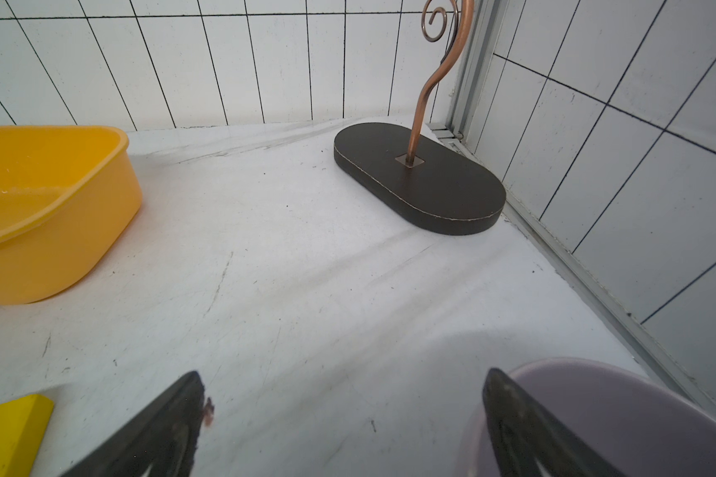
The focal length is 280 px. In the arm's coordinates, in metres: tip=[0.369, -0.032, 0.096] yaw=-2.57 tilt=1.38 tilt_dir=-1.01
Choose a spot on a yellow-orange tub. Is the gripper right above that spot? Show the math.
Yellow-orange tub: pixel (45, 184)
Spot straight below the gripper: (338, 462)
Gap right in the image ≈ -0.314 m
Gap up in the image ≈ 0.214 m
Image right, in the arm's axes = (cos(yaw), sin(yaw)) = (cos(-2.57), sin(-2.57)) = (-0.841, -0.541)
Image up, in the arm's axes = (-sin(yaw), cos(yaw)) = (0.541, -0.841)
Move = gap right × image right + gap up × image up = -0.314 × (-0.841, -0.541) + 0.214 × (0.541, -0.841) = (0.380, -0.010) m
Goal = tip + move = (0.369, -0.032) + (0.380, -0.010) = (0.749, -0.042) m
Distance to move = √(0.380² + (-0.010)²) = 0.380 m
Lined up (within 0.02 m)? 0.380 ≥ 0.02, so no
